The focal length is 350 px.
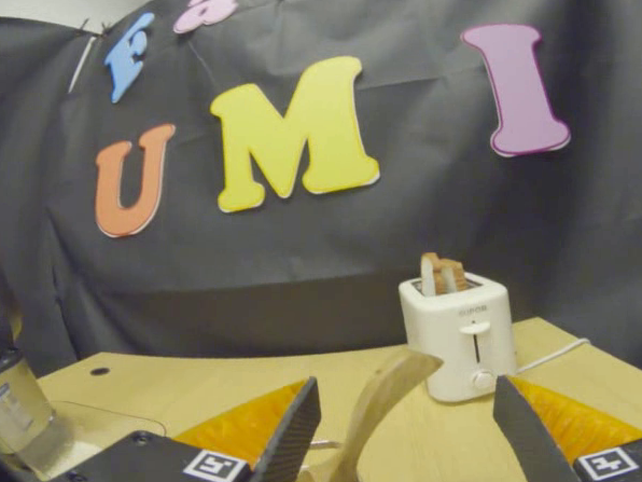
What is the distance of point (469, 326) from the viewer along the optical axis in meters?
0.39

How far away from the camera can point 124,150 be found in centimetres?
87.1

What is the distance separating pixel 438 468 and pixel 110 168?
1082mm

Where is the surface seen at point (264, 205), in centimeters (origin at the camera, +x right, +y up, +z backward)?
(-11.5, 8.2, -70.7)

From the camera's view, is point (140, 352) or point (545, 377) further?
point (140, 352)

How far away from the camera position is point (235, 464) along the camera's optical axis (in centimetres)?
7.4

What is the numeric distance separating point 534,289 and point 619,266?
0.18m

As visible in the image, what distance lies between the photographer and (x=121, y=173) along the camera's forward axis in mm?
866

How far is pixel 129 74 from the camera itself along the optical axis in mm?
916

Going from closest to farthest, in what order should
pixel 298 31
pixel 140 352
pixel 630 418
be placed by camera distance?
pixel 630 418 → pixel 298 31 → pixel 140 352

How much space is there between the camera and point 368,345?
665mm

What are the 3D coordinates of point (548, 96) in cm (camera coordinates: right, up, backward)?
(39.9, 31.3, -50.1)

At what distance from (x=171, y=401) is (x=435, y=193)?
2.086 ft

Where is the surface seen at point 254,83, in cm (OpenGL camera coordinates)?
(-16.8, 40.3, -73.0)

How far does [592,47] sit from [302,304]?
2.797ft

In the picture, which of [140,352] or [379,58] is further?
[140,352]

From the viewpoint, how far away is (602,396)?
27.8 centimetres

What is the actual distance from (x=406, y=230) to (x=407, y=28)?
19.02 inches

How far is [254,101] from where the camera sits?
28.50 inches

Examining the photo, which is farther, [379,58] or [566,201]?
[379,58]

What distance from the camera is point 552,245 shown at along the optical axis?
0.55 m

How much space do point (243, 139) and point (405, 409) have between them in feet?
2.14

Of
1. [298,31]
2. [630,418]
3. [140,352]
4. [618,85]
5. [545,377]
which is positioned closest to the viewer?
[630,418]
